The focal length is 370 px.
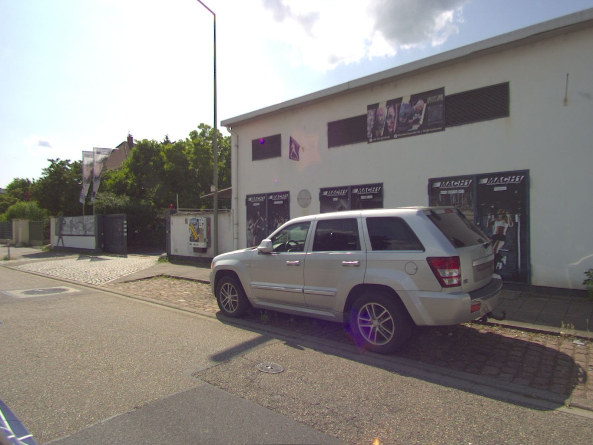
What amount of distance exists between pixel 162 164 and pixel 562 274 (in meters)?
21.4

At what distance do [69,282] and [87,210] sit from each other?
13.2 m

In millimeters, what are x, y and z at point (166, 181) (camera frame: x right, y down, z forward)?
(-7941, -2461, 22495)

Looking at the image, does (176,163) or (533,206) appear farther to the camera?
(176,163)

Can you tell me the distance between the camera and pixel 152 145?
899 inches

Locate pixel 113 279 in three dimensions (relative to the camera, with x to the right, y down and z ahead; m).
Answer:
(-5.36, 1.61, 10.72)

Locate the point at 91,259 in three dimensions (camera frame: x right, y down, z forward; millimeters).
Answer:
(-9737, 1683, 17387)

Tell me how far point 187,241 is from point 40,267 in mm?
6750

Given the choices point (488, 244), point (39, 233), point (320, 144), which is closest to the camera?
point (488, 244)

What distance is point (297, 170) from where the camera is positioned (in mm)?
10318

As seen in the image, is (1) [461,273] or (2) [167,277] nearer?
(1) [461,273]

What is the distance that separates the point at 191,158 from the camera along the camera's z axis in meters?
21.8

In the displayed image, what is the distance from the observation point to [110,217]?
743 inches

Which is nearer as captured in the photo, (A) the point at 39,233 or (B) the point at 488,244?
(B) the point at 488,244

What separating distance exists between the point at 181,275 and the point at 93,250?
37.2ft

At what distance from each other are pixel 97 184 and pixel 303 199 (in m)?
18.9

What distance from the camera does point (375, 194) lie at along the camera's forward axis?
28.7 ft

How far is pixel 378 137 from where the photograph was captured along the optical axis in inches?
344

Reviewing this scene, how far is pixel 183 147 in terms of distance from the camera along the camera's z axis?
23.2 metres

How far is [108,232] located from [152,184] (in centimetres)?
412

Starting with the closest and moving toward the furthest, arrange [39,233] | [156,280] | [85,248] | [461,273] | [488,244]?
1. [461,273]
2. [488,244]
3. [156,280]
4. [85,248]
5. [39,233]

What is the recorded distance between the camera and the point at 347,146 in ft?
30.3

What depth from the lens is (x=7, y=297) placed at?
8.00 m
